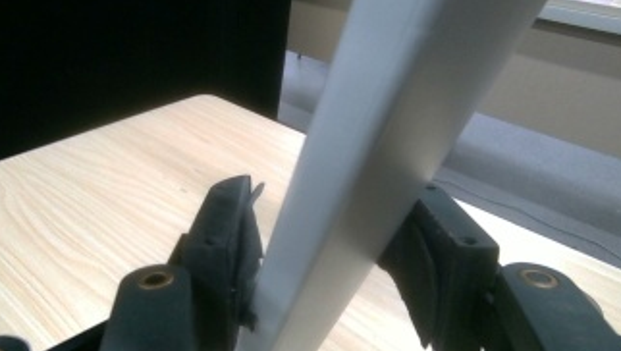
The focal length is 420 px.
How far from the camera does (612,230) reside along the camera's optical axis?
1.626 m

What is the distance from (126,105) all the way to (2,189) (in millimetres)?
640

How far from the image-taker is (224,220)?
79 mm

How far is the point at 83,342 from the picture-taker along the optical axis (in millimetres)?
60

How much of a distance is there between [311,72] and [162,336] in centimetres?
271.4

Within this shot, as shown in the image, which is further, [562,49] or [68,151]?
[562,49]

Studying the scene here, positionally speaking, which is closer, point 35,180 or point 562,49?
point 35,180

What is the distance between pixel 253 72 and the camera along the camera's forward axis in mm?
1393

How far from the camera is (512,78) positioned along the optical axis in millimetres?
1454

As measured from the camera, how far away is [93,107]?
0.926 meters

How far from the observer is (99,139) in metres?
0.513

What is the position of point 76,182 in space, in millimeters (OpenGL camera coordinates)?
(-252, -7, -435)

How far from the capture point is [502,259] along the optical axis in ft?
1.363

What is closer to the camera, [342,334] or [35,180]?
[342,334]

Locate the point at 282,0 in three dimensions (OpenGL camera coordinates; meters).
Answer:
(-0.091, 0.557, -1.342)

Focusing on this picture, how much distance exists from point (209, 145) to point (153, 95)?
2.079ft

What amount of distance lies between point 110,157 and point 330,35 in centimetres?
141.9
